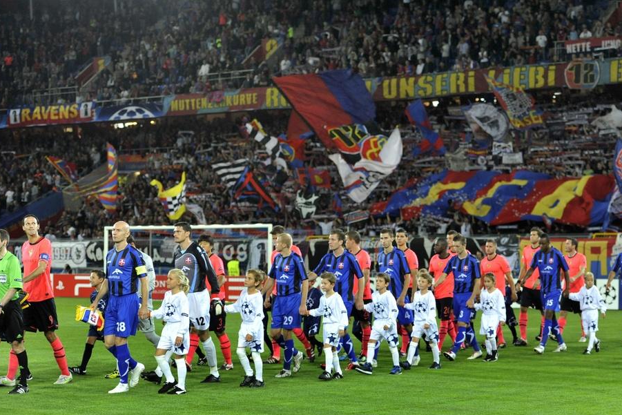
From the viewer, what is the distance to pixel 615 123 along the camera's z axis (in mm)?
34864

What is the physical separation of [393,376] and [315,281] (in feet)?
7.92

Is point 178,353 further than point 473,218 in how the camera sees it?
No

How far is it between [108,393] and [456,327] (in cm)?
799

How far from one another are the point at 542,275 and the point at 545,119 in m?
19.9

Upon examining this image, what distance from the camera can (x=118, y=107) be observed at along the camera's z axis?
44.1 meters

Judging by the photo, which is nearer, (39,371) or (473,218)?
(39,371)

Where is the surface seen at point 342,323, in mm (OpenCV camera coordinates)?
(454, 1659, 13881)

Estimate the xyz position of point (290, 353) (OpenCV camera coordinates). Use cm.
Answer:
(-30, 213, 1418)

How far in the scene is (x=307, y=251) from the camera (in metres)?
32.3

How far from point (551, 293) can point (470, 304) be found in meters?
2.28

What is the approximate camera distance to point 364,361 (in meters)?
15.5

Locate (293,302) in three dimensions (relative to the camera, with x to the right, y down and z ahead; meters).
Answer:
(-0.26, 1.38, 14.08)

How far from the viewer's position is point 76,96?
4594 centimetres

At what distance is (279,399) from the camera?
12.1 metres

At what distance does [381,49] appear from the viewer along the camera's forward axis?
40.0 metres

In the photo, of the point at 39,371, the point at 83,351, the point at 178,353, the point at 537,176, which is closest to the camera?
the point at 178,353

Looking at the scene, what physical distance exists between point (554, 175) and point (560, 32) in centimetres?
570

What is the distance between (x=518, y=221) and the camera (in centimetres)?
3442

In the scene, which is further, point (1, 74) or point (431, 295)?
point (1, 74)

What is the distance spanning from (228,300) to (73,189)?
57.1 ft

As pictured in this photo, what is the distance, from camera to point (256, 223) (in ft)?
126

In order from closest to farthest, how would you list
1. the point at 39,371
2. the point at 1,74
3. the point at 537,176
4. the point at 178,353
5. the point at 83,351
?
1. the point at 178,353
2. the point at 39,371
3. the point at 83,351
4. the point at 537,176
5. the point at 1,74
